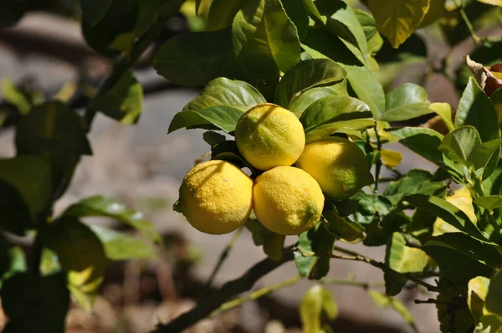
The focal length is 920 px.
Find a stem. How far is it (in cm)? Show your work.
Position in the image: (367, 261)
Edge pixels: (297, 248), (437, 289)
Apparent size = √((437 - 297)² + (289 - 248)²) = 146 px
True size ≈ 15.2 cm
Depth = focal length · true size / apparent size = 920 · 15.2 / 146 = 95.8 cm
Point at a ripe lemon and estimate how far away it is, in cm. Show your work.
Position in the image: (336, 166)
Edge pixels: (304, 149), (370, 183)
Apparent size = √((370 - 304)² + (183 - 149)²) = 74 px
True size ≈ 6.6 cm
Depth = focal length · true size / apparent size = 920 · 6.6 / 74 = 82.1 cm
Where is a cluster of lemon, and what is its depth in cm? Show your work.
Position in the image: (279, 179)
Edge pixels: (176, 202), (362, 154)
Apparent size = √((362 - 176)² + (202 - 154)²) = 192 px
True size ≈ 16.6 cm
Depth = focal length · true size / apparent size = 920 · 16.6 / 192 = 79.5 cm
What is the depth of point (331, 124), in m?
0.815
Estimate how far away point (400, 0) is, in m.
0.911
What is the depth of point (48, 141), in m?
1.197
